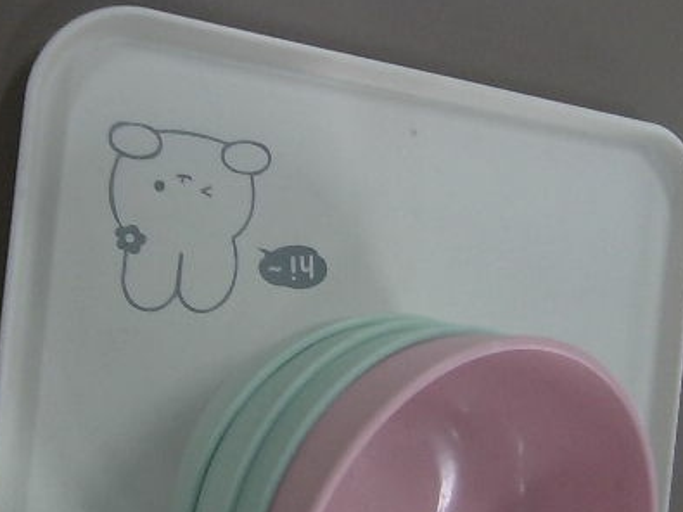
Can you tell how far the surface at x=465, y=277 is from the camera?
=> I'd say 343 millimeters.
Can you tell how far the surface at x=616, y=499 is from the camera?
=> I'd say 267 millimeters.
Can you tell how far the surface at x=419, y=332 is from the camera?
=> I'd say 237 millimeters.
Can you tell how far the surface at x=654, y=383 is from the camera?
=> I'd say 403 millimeters.
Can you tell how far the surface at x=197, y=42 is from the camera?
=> I'd say 273 millimeters.
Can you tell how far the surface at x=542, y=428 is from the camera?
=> I'd say 271 millimeters.
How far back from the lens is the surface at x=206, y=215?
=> 284 millimeters, roughly.
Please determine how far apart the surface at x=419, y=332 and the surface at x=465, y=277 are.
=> I get 111 millimeters.
